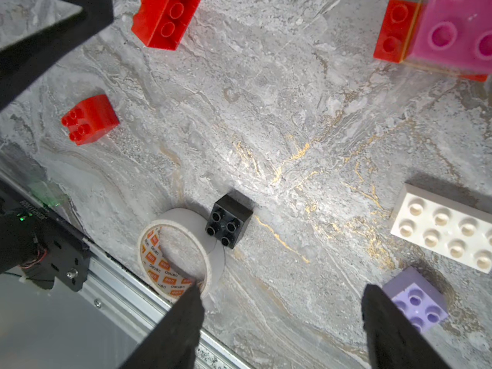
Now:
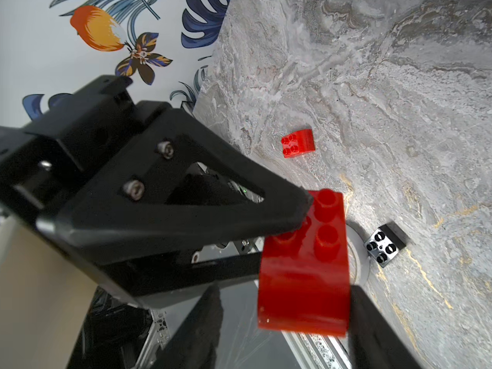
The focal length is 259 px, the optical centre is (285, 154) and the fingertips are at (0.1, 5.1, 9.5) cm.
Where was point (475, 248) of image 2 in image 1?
[317, 191]
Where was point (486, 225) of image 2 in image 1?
[322, 163]
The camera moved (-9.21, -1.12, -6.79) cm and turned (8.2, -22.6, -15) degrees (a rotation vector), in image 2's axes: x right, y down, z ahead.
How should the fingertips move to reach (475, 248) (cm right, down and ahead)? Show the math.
Same point in image 1: (317, 191)
Lens distortion: small
Without the rotation = (317, 191) rotated by (-8.2, 22.6, 15) degrees = (416, 261)
Shift in x = 416 - 475 = -59 px
Pixels from centre = 416 - 285 = 131 px
Depth = (focal length * move right - pixels from centre * move ahead) / shift = (259 * (-9.21) - 131 * (-6.79)) / (-59) = (-2385.39 - (-889.49)) / (-59) = -1495.9 / (-59) = 25.4 cm
Right of the camera ~ 18.7 cm
Down from the camera ~ 8.6 cm
Offset = (right, down, depth) - fingertips = (18.7, 8.6, 25.4) - (0.1, 5.1, 9.5) = (18.6, 3.5, 15.9) cm
Between the fingers? no
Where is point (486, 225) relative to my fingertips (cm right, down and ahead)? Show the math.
Same point in image 1: (322, 163)
Lens distortion: small
Without the rotation = (322, 163) rotated by (-8.2, 22.6, 15) degrees = (430, 231)
Shift in x = 430 - 486 = -56 px
Pixels from centre = 430 - 285 = 145 px
Depth = (focal length * move right - pixels from centre * move ahead) / shift = (259 * (-9.21) - 145 * (-6.79)) / (-56) = (-2385.39 - (-984.55)) / (-56) = -1400.84 / (-56) = 25.0 cm
Right of the camera ~ 19.5 cm
Down from the camera ~ 6.5 cm
Offset = (right, down, depth) - fingertips = (19.5, 6.5, 25.0) - (0.1, 5.1, 9.5) = (19.4, 1.4, 15.5) cm
Between the fingers? no
